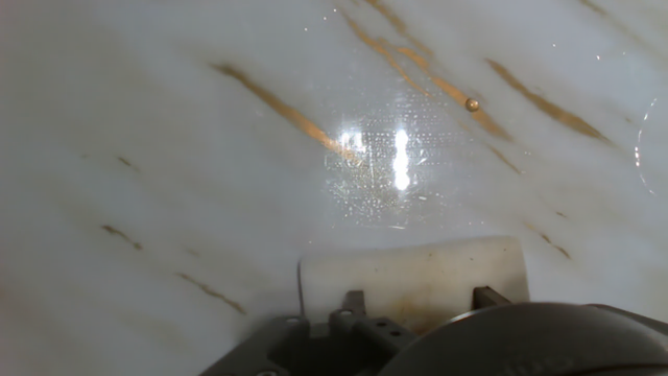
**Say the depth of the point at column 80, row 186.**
Approximately 9.2 inches

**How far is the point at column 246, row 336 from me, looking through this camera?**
Approximately 9.0 inches

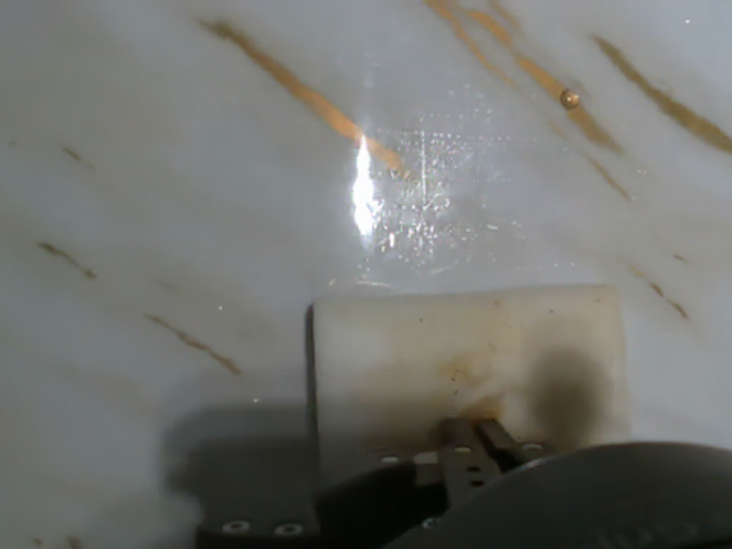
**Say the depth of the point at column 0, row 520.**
Approximately 9.2 inches

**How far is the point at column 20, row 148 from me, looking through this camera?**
Approximately 9.4 inches

